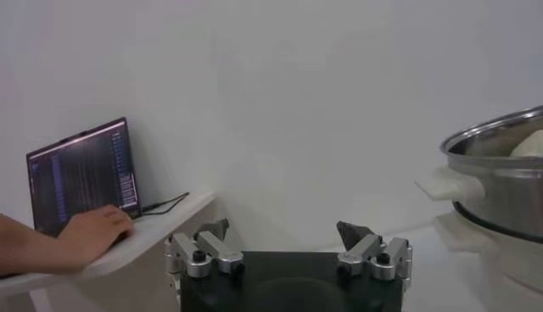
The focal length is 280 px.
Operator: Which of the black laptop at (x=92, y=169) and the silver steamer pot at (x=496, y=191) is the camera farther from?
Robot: the black laptop
